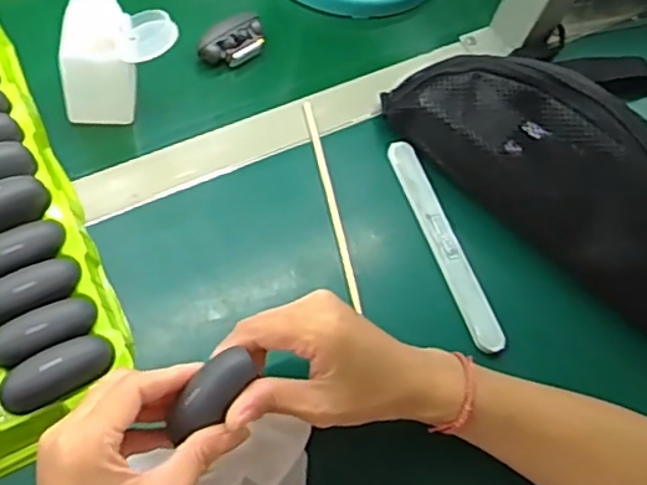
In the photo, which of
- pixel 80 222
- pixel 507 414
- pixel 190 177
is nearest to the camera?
pixel 507 414

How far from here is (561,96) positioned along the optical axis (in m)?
0.510

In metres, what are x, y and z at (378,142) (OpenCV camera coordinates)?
(0.043, -0.085, 0.584)

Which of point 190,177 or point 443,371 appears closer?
point 443,371

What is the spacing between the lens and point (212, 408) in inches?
14.83

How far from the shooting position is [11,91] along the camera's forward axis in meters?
0.519

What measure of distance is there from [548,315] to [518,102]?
0.155 meters

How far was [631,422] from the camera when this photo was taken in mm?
445

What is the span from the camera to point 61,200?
0.472 m

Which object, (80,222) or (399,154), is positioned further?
(399,154)

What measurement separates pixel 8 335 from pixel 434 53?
0.435 metres

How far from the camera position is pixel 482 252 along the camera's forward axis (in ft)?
1.751

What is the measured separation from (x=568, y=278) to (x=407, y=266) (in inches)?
4.45

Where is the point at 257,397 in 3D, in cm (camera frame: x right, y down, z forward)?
(-3.7, 8.1, 38.0)

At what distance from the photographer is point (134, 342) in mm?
465

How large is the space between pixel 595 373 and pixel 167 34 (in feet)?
1.219

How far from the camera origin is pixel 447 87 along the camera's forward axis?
53.2 centimetres

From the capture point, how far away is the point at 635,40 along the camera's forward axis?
71.1cm

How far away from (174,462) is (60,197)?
0.696ft

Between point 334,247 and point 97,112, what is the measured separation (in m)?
0.214

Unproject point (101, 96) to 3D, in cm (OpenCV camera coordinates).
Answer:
(-17.4, -11.4, 51.6)

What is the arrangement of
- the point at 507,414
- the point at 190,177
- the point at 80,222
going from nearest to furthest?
the point at 507,414, the point at 80,222, the point at 190,177
